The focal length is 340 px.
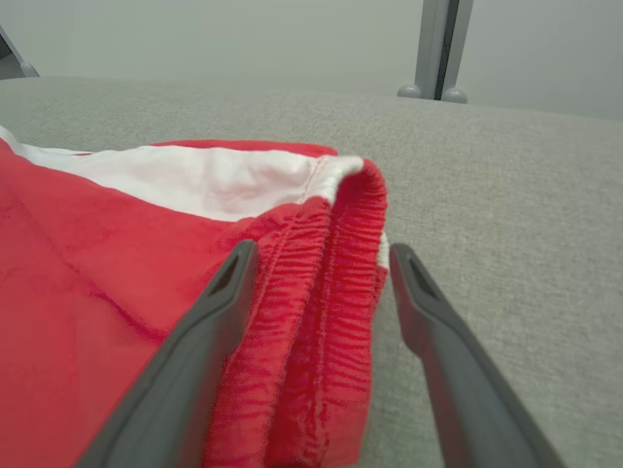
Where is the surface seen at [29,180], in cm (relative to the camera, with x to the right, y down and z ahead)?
(-14.7, -2.8, 17.7)

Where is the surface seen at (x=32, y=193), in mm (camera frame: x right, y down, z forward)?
(-142, -21, 172)

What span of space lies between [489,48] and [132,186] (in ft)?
1.658

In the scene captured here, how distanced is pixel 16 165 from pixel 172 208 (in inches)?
3.73

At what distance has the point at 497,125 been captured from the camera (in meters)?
0.241

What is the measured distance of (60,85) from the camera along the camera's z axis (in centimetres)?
38.7

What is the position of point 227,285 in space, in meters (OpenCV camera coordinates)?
(-0.022, 0.013, 0.087)

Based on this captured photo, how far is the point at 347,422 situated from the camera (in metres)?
0.093

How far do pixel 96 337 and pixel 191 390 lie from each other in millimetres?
87

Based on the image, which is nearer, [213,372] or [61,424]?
[213,372]

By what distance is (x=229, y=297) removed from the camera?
0.271 ft

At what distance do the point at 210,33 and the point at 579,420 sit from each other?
0.709 metres

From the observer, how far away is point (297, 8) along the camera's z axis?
0.517 metres

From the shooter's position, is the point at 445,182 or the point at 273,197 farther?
the point at 445,182

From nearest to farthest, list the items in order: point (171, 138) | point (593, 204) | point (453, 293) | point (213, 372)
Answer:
point (213, 372) → point (453, 293) → point (593, 204) → point (171, 138)

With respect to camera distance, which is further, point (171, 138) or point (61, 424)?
point (171, 138)

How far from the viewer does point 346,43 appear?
0.527 m

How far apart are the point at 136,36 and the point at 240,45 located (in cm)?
23.8

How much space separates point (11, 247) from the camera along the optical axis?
164mm

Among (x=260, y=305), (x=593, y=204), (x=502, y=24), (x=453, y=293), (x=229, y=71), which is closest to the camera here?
(x=260, y=305)

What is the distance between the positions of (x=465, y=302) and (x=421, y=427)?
0.052m

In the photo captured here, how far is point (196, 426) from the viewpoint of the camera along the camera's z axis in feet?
0.211

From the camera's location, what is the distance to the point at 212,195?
167 millimetres
